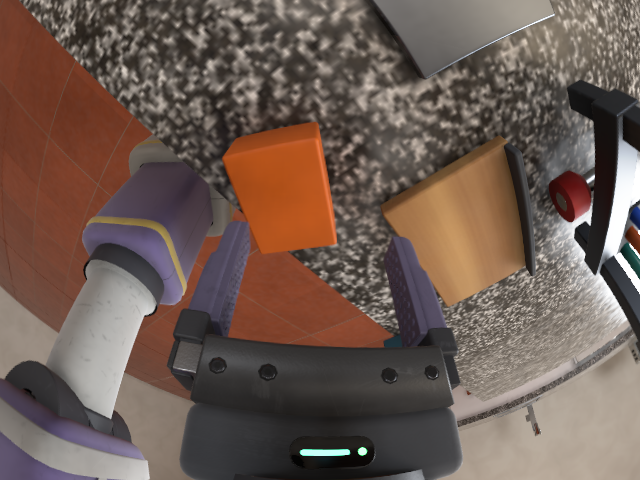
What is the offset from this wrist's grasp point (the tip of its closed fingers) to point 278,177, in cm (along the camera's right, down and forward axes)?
(-2.1, -3.3, 0.2)

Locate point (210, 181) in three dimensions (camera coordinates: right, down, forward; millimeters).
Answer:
(-73, -39, 165)

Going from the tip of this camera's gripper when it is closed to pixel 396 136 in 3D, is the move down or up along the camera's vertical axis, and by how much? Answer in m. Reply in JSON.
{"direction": "up", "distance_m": 0.063}

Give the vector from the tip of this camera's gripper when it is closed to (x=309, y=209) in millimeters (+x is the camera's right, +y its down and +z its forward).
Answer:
(-6, -18, 16)

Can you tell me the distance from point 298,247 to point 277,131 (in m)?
0.071

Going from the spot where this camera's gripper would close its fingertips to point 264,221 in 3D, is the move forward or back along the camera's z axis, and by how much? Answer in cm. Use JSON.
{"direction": "forward", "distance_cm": 2.1}

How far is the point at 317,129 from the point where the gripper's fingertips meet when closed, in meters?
0.058

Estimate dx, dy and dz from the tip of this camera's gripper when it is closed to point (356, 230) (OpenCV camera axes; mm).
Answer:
(27, -8, 65)

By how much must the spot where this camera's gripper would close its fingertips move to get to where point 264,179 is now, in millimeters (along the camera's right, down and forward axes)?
(-29, -32, 2)

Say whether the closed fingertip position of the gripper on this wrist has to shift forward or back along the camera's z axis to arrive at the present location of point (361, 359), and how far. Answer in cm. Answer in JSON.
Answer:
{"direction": "back", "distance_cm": 6.5}

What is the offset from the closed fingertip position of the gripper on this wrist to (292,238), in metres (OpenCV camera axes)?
(-0.017, -0.002, 0.030)

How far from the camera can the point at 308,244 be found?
16.3 cm

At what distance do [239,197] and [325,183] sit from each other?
0.047 metres

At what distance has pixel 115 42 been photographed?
9.4 centimetres

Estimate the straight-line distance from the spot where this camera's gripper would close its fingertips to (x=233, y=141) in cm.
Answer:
8.1

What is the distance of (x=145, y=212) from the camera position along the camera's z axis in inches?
11.68

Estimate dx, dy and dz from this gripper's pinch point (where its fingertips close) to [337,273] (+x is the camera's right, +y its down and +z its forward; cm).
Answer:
(1.5, 2.8, 9.7)

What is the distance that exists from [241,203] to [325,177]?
0.048 metres

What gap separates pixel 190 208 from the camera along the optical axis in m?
0.368

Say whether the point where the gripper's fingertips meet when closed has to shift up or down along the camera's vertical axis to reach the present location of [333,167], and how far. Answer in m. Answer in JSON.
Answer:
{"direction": "up", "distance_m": 0.046}
